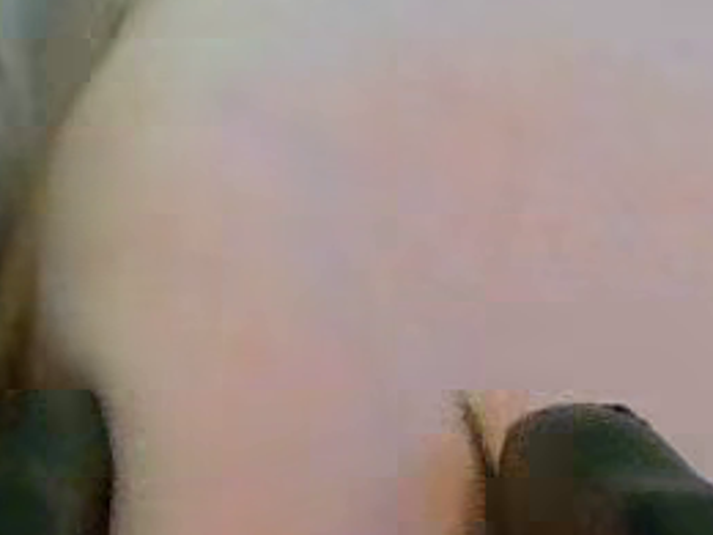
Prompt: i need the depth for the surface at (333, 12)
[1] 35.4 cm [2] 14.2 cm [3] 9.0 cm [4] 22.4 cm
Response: 2

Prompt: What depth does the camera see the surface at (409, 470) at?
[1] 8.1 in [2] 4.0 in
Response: 2

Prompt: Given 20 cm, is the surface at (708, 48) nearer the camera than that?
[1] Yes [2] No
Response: 1

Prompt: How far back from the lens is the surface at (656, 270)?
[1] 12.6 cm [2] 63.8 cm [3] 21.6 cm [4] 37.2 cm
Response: 1

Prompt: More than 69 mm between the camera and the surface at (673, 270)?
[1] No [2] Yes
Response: 2

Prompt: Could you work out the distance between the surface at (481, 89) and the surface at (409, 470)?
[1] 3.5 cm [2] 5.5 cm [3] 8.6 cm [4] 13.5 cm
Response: 2

